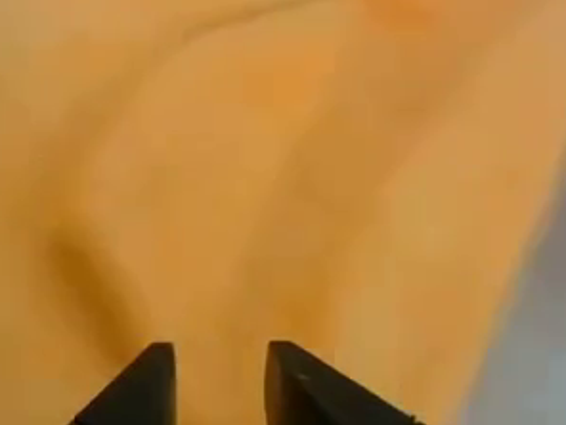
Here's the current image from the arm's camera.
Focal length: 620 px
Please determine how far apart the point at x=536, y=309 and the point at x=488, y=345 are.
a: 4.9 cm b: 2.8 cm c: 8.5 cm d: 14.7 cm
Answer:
b
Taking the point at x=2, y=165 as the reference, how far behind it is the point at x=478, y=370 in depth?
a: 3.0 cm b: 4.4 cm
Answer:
b
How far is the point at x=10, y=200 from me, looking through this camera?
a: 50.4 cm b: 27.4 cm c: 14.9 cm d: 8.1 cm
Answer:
c
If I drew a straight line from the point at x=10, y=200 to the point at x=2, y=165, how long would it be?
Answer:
1.0 cm.
